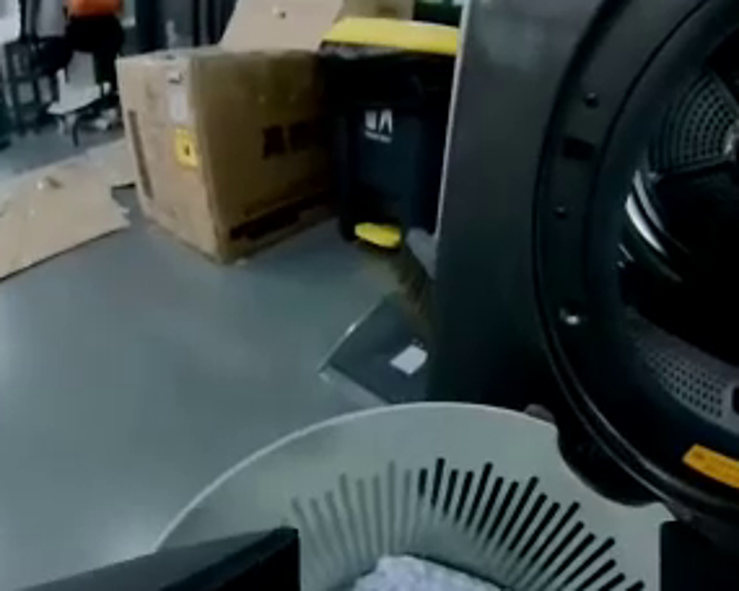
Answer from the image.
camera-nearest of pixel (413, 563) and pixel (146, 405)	pixel (413, 563)
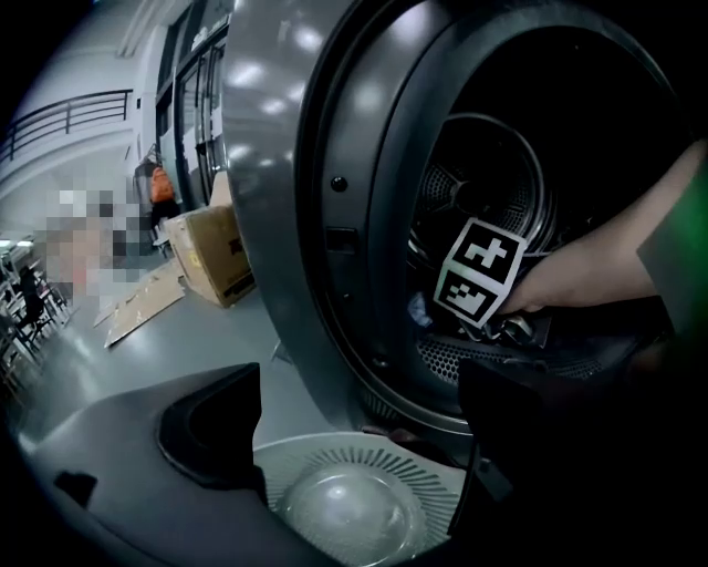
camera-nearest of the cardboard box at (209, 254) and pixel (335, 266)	pixel (335, 266)
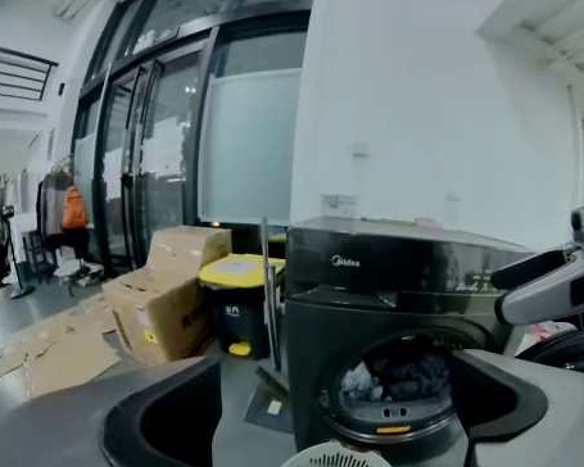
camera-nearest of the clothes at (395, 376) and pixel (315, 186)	the clothes at (395, 376)
